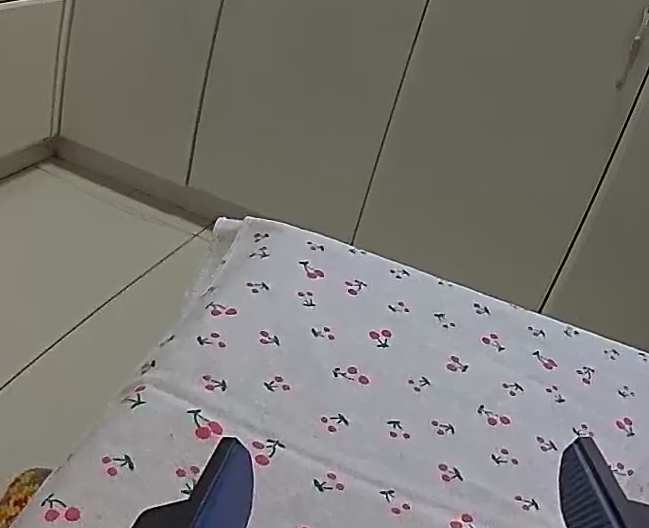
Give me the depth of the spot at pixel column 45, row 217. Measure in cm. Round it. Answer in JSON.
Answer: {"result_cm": 117}
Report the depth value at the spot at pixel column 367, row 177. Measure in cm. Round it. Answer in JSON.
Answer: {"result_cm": 111}
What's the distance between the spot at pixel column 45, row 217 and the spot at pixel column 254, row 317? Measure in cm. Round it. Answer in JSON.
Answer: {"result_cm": 99}
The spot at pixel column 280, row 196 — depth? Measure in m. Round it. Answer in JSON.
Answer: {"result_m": 1.19}
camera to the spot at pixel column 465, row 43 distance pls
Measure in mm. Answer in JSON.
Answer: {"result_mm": 941}
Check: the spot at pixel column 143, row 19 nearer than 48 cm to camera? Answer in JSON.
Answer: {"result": false}
